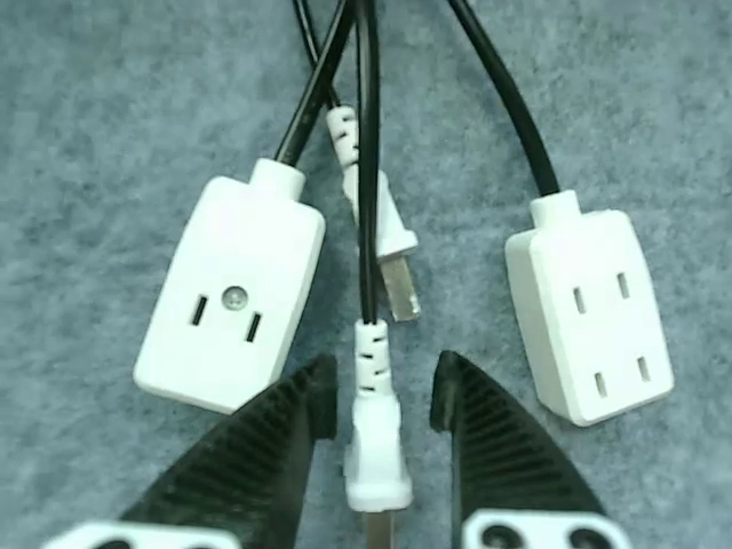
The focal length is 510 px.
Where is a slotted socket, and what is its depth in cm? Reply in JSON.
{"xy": [589, 310], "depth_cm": 13.0}
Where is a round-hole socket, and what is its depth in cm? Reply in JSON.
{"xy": [230, 297], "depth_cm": 11.8}
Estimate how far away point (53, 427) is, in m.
0.129
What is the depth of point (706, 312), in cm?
15.7
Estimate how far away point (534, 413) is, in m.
0.150
